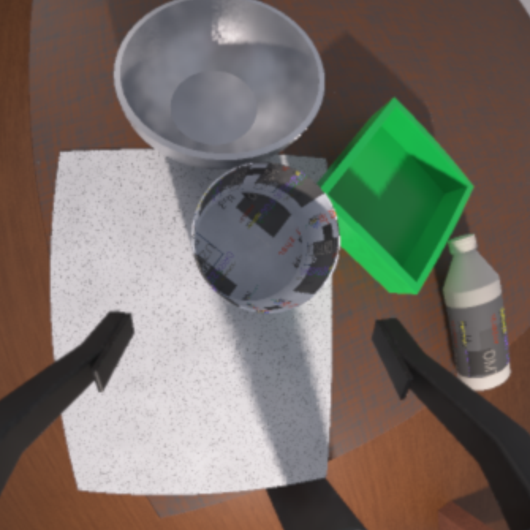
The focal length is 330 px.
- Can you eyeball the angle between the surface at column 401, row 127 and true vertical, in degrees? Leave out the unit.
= 0
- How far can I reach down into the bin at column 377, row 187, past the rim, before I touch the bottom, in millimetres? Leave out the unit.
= 37
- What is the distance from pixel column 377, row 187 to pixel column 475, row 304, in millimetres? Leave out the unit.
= 152
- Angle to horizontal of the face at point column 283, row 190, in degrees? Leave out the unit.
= 88
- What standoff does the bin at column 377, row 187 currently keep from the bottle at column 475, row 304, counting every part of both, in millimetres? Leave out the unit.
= 15
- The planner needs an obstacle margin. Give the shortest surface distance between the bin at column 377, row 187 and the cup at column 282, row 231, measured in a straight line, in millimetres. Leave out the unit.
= 10
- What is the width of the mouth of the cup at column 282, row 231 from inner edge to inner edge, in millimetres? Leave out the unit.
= 95
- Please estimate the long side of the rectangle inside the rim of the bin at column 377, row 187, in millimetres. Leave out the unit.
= 125
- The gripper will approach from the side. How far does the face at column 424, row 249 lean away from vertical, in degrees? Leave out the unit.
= 1
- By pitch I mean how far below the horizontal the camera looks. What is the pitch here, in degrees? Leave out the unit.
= 77
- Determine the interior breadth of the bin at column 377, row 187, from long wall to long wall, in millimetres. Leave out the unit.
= 111
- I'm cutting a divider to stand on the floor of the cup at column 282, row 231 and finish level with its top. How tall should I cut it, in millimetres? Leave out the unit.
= 68
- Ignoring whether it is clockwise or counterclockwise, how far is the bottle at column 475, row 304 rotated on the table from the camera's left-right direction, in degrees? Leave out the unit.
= 73
